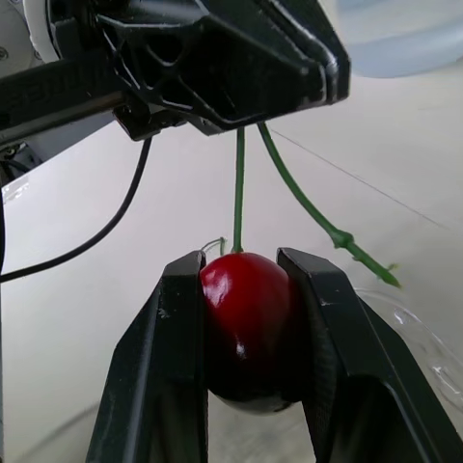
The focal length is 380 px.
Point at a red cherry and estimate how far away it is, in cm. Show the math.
Position in the image: (258, 349)
Endpoints: (251, 254), (260, 412)
Span in pixels = sqrt((260 - 251)**2 + (412 - 254)**2) = 158 px
Real span ~ 3.1 cm
Depth = focal length * real span / span in pixels = 380 * 3.1 / 158 = 7.5 cm
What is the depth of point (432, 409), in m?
0.06
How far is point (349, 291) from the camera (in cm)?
7.2
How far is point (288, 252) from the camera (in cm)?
9.1
